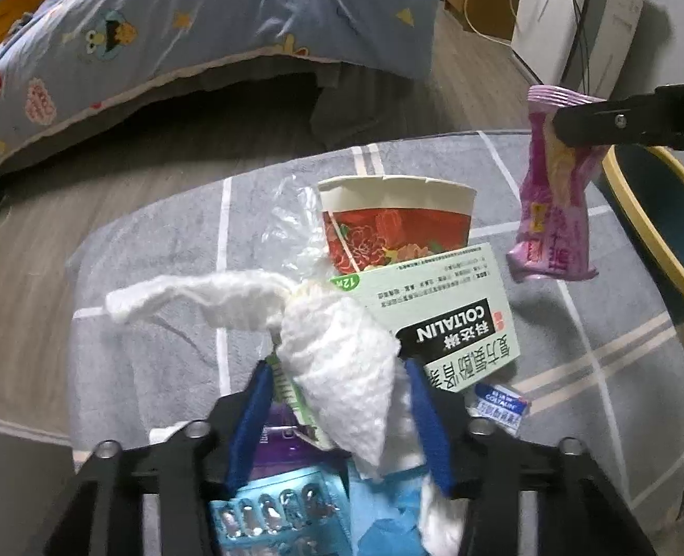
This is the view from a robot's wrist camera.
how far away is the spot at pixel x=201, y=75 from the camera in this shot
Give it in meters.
The camera is 0.517 m from the spot at pixel x=201, y=75.
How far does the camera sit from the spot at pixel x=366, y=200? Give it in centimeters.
Depth: 16.7 cm.
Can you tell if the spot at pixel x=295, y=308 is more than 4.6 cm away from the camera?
Yes.
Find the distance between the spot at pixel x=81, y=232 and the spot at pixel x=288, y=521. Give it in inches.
Best guess: 30.5 in.
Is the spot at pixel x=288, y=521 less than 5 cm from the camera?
No.
